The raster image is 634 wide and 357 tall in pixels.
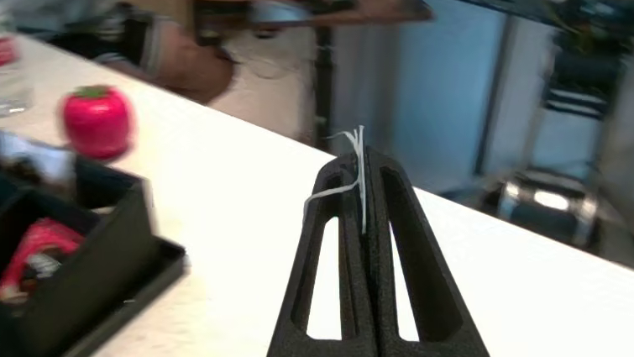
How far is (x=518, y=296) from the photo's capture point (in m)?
0.416

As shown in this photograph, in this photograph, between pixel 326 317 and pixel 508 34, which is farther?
pixel 508 34

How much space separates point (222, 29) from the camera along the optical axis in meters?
1.224

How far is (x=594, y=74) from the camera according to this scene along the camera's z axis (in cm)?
112.0

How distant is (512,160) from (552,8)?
2.055 ft

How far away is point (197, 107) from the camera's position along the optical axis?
684 millimetres

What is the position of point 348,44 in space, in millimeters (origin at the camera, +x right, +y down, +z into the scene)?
(104, -442, 1804)

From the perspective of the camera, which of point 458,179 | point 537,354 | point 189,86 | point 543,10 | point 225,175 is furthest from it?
point 458,179

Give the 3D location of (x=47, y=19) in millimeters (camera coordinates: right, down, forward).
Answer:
(-603, -355, 1210)

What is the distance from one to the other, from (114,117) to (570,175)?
1.052 m

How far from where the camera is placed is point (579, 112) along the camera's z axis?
1.167 m

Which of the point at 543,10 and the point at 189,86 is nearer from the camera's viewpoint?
the point at 543,10

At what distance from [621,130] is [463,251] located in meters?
1.158

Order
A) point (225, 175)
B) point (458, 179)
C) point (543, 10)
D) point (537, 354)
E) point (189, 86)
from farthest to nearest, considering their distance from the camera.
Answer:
point (458, 179), point (189, 86), point (543, 10), point (225, 175), point (537, 354)

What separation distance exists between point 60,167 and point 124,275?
97 millimetres

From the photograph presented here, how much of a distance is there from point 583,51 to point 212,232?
3.133 feet

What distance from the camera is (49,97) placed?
0.730 m

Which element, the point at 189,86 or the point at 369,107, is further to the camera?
the point at 369,107

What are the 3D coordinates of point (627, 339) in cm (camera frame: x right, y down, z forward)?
(21.9, 11.4, 37.9)

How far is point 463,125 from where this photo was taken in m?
1.665

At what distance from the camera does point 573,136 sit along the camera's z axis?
1.293 meters

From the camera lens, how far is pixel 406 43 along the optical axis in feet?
5.498

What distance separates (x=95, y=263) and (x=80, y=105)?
26.6 cm
